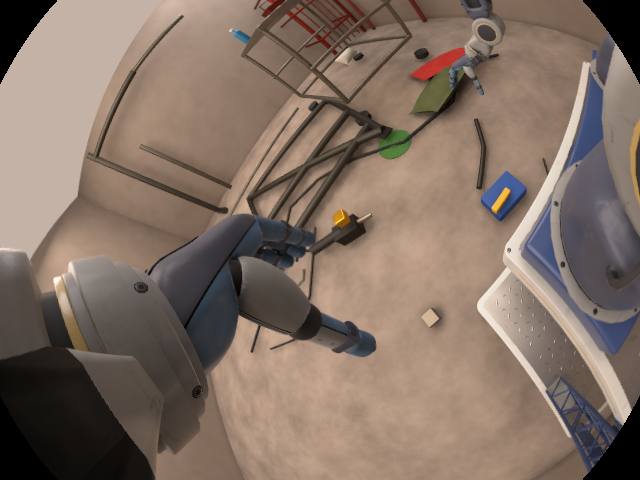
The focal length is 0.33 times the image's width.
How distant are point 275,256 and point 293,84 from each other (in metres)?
3.37

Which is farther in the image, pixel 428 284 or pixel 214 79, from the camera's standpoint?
pixel 214 79

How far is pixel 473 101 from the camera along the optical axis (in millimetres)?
778

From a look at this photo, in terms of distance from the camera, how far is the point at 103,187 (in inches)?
81.70

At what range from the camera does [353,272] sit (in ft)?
3.45

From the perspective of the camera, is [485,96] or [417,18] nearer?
[485,96]

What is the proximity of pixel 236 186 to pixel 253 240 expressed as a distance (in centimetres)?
311.4

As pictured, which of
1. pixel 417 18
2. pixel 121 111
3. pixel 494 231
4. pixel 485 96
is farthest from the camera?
pixel 121 111

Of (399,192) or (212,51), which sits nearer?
(399,192)

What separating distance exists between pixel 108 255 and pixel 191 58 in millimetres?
2854

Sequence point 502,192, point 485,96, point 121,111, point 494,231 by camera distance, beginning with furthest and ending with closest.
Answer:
point 121,111
point 485,96
point 494,231
point 502,192

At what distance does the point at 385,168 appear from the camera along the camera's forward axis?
110.1 cm

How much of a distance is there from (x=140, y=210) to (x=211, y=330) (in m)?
3.95

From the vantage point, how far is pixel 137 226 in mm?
2636

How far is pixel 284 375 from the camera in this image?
1143 millimetres

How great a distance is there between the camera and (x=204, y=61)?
1853 millimetres

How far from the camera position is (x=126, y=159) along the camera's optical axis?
82.46 inches

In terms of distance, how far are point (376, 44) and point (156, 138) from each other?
3.10 metres

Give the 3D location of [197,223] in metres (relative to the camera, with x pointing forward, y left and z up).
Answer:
(3.319, 2.140, 0.288)

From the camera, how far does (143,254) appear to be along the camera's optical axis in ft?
7.87

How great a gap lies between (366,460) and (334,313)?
2.660ft

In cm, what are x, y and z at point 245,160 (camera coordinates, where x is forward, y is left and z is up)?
(302.1, 115.1, 122.8)

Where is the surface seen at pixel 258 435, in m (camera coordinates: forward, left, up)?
(1.108, 0.471, -1.497)
